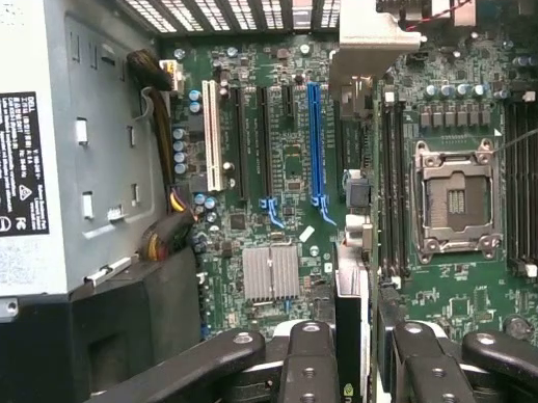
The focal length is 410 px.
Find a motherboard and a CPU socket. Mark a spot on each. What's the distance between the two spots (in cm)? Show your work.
Motherboard: at (274, 170), depth ≈ 33.2 cm
CPU socket: at (454, 217), depth ≈ 34.2 cm
Offset in the image plane ≈ 15.4 cm
Depth offset = 34.2 − 33.2 = 1.0 cm
Distance = √(offset in the image plane² + depth offset²) = √(15.4² + 1.0²) = 15.4 cm
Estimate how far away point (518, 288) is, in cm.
35.2
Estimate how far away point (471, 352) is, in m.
0.098
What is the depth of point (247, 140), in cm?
32.9
